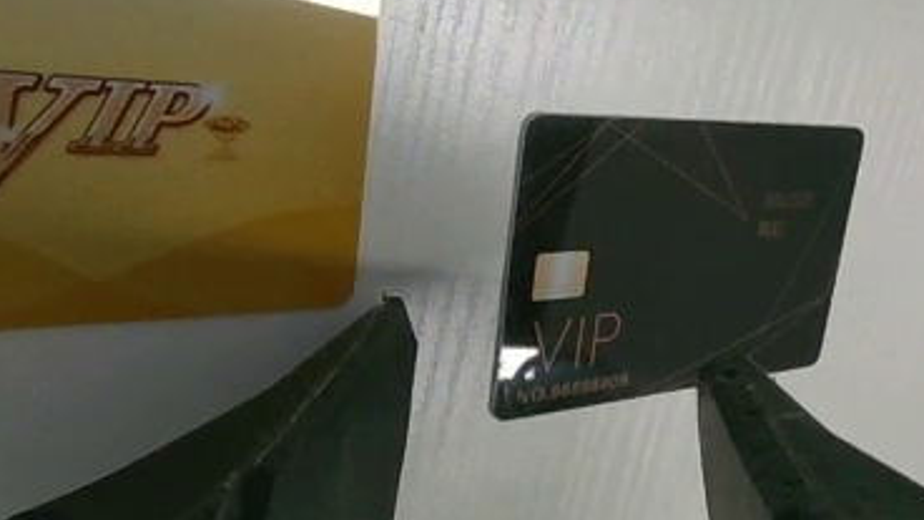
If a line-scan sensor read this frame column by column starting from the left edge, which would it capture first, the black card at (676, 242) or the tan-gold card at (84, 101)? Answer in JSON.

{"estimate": "the tan-gold card"}

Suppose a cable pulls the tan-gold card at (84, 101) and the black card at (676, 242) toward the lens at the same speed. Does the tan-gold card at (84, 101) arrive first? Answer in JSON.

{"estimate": "yes"}

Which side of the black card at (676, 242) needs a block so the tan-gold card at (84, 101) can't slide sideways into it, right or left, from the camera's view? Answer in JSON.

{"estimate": "left"}

